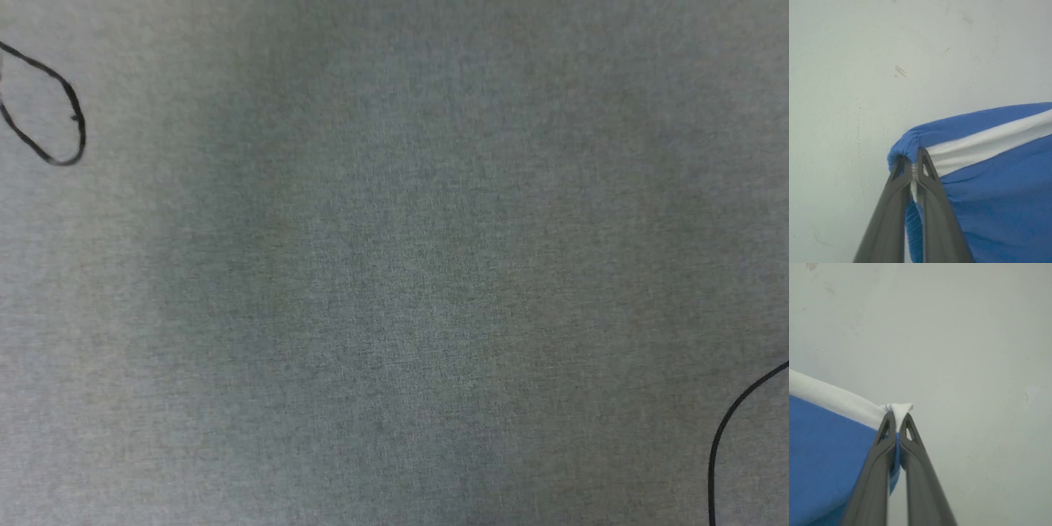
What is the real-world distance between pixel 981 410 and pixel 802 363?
300mm

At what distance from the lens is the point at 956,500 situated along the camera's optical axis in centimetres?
27.3

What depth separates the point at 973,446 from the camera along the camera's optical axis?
289 millimetres

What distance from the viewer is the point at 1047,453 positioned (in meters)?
0.29

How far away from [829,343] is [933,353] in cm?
17.2

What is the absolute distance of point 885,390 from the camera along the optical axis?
0.28m

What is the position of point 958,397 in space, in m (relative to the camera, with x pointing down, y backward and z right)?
(0.005, -0.294, 0.060)

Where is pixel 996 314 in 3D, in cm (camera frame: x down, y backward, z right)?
(-12.5, -29.1, 11.7)

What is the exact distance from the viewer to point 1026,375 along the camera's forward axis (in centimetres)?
28.9

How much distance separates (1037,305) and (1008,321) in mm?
47

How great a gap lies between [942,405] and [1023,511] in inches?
7.63

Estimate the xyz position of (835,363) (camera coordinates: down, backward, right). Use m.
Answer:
(-0.053, -0.285, -0.142)

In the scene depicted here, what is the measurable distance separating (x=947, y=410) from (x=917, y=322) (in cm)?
15.1

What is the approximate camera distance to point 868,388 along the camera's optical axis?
0.28 metres

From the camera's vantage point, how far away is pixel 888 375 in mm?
290

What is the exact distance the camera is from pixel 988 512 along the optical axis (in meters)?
0.28

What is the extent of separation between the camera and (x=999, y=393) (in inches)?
11.49

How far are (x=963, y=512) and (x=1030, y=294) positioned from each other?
34.7 cm
